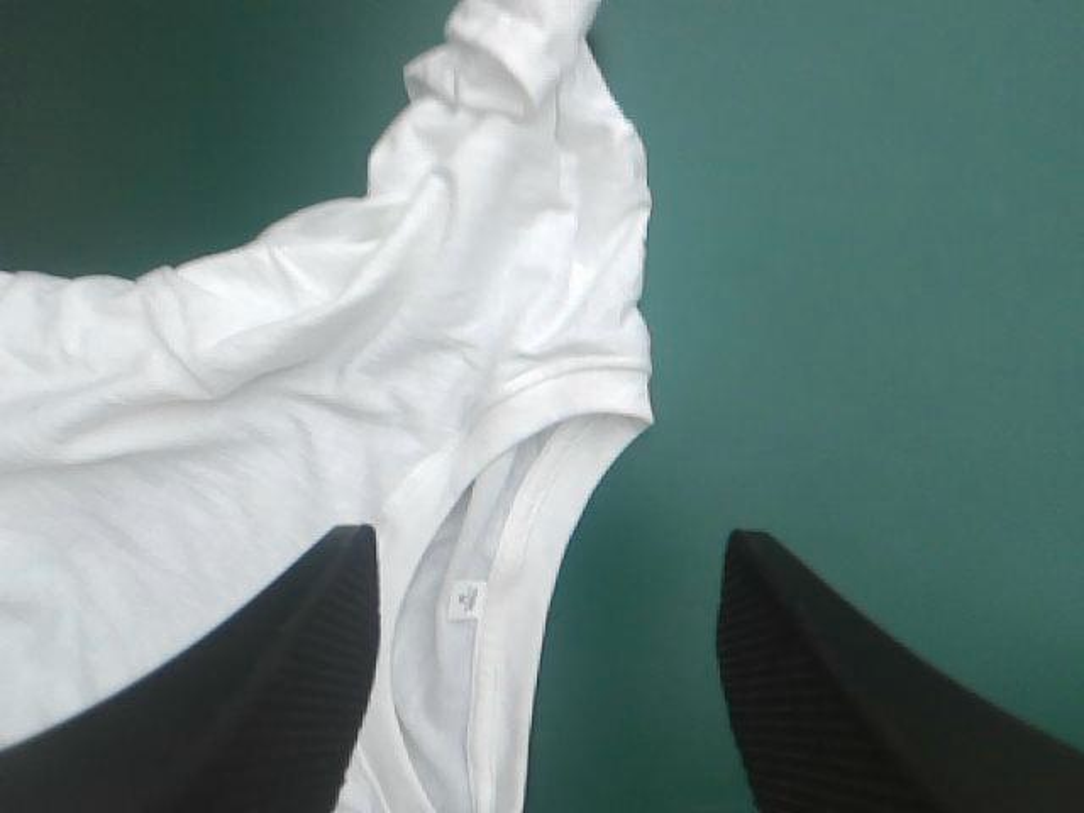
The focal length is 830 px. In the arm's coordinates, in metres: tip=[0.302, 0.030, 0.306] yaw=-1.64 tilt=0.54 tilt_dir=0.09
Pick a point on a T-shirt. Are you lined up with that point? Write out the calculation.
T-shirt: at (256, 375)
Going straight down, the gripper lands at: (590, 538)
Error right in the image ≈ -0.140 m
Error up in the image ≈ 0.064 m
Image right, in the arm's axes = (cos(yaw), sin(yaw)) = (cos(-1.64), sin(-1.64)) = (-0.069, -0.998)
Image up, in the arm's axes = (-sin(yaw), cos(yaw)) = (0.998, -0.069)
Move = error right · image right + error up · image up = -0.140 · (-0.069, -0.998) + 0.064 · (0.998, -0.069) = (0.074, 0.135) m
New position = tip + move = (0.302, 0.030) + (0.074, 0.135) = (0.376, 0.165) m
Length of the move = √(0.074² + 0.135²) = 0.154 m
Lined up (within 0.02 m)? 0.154 ≥ 0.02, so no
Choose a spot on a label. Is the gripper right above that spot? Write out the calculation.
Label: at (461, 597)
Going straight down, the gripper lands at: (590, 538)
Error right in the image ≈ -0.050 m
Error up in the image ≈ -0.024 m
Image right, in the arm's axes = (cos(yaw), sin(yaw)) = (cos(-1.64), sin(-1.64)) = (-0.069, -0.998)
Image up, in the arm's axes = (-sin(yaw), cos(yaw)) = (0.998, -0.069)
Move = error right · image right + error up · image up = -0.050 · (-0.069, -0.998) + (-0.024) · (0.998, -0.069) = (-0.021, 0.052) m
New position = tip + move = (0.302, 0.030) + (-0.021, 0.052) = (0.281, 0.082) m
Length of the move = √((-0.021)² + 0.052²) = 0.056 m
Lined up (within 0.02 m)? 0.056 ≥ 0.02, so no
